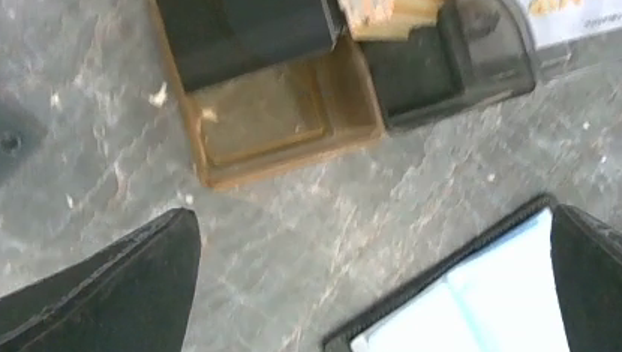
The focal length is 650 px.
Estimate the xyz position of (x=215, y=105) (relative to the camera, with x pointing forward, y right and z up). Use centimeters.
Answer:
(32.9, -4.7, 3.5)

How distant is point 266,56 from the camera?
288mm

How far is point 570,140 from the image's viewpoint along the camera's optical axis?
0.376 metres

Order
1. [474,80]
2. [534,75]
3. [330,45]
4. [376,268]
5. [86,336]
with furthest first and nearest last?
1. [376,268]
2. [474,80]
3. [534,75]
4. [330,45]
5. [86,336]

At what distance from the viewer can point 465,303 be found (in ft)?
1.152

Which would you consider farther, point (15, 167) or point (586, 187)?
point (586, 187)

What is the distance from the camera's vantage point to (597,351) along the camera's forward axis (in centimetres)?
11.4

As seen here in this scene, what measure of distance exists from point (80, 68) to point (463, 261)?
0.220m

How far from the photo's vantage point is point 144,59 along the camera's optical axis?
322 millimetres

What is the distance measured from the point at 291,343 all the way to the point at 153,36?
0.169 meters

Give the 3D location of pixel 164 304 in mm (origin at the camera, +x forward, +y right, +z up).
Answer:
(129, -28, -24)

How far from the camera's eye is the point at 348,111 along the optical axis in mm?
310

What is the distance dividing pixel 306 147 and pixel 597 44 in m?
0.196

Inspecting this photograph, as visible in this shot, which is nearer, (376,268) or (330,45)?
(330,45)

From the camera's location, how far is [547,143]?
372mm

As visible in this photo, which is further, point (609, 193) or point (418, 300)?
point (609, 193)

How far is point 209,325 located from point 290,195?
0.247 ft

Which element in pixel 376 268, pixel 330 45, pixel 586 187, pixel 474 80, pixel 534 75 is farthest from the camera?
pixel 586 187

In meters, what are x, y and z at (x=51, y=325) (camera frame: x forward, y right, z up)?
(0.089, -0.033, -0.019)

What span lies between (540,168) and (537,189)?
0.49 inches

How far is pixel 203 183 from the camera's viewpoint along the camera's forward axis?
327 millimetres

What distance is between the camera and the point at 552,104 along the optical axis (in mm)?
373
